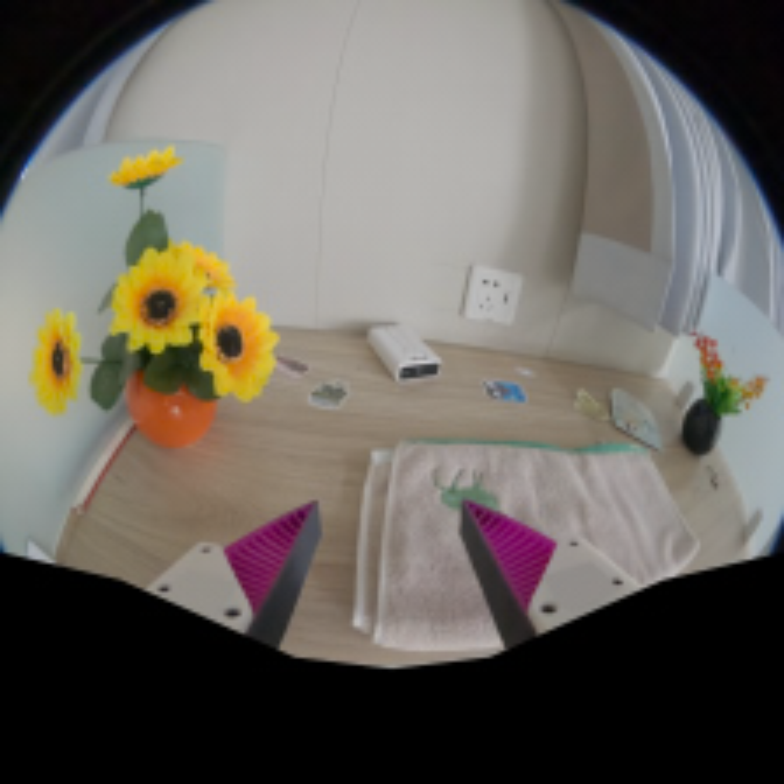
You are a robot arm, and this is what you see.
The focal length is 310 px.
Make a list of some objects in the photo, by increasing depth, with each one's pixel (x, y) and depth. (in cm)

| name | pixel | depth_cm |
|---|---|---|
| yellow sunflower | [155, 302] | 13.7 |
| folded beige towel | [418, 589] | 16.6 |
| yellow sunflower | [236, 341] | 17.9 |
| yellow sunflower | [215, 267] | 21.3 |
| orange flower vase | [180, 418] | 22.1 |
| sticker | [327, 397] | 35.4 |
| sticker | [292, 369] | 39.2 |
| sticker | [582, 404] | 40.5 |
| sticker | [498, 390] | 40.6 |
| white power bank | [400, 348] | 40.8 |
| white wall socket | [491, 295] | 45.0 |

